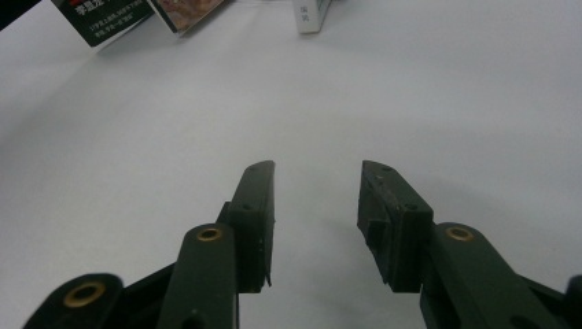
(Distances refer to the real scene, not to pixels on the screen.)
the spot at (427, 310) / the spot at (268, 22) distance - 24 centimetres
the spot at (379, 243) observed depth - 8 centimetres
deeper of the spot at (258, 195) and the spot at (83, 156) - the spot at (83, 156)
the spot at (386, 211) z distance from camera - 8 centimetres
